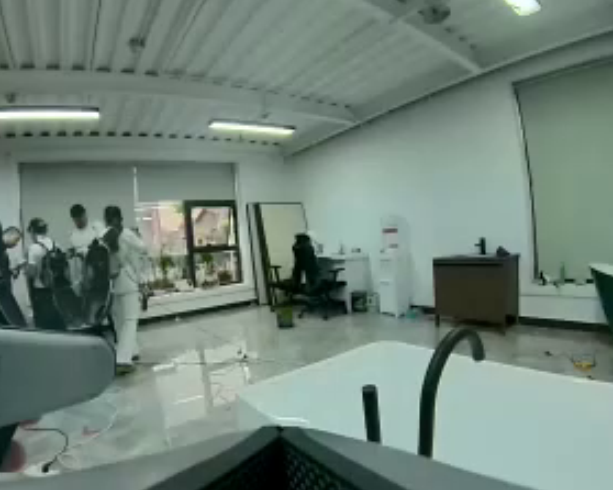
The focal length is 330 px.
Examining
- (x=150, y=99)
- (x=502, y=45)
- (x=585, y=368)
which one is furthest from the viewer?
(x=150, y=99)

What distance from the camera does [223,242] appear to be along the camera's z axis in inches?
241.43

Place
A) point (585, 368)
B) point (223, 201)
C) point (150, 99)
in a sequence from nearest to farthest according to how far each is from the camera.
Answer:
point (585, 368), point (150, 99), point (223, 201)

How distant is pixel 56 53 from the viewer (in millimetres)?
2595

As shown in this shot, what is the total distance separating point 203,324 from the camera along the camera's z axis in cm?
492.8

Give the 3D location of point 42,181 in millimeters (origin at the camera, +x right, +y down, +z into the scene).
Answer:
(-4281, -1111, 4532)

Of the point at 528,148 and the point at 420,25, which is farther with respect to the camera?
the point at 528,148

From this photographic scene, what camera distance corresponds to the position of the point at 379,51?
3563mm

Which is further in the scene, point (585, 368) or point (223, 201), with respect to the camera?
point (223, 201)

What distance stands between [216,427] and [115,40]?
11.597 ft

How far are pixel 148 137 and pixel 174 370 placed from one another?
4.21m

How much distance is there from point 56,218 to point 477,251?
248.69 inches

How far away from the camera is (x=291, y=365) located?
122.54 inches

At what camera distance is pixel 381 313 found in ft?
16.25

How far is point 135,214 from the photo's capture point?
536.1 cm

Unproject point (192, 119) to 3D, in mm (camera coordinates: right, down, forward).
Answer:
(-1823, -2045, 5071)

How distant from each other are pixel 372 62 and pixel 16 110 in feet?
13.52

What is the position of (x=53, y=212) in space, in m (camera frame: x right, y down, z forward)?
(-4.105, -0.598, 4.622)

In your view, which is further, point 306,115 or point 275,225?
point 275,225

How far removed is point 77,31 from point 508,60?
4443 millimetres

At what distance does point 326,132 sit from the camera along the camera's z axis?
584.4cm

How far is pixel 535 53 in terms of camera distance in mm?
3051

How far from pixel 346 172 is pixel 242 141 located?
217.1 cm
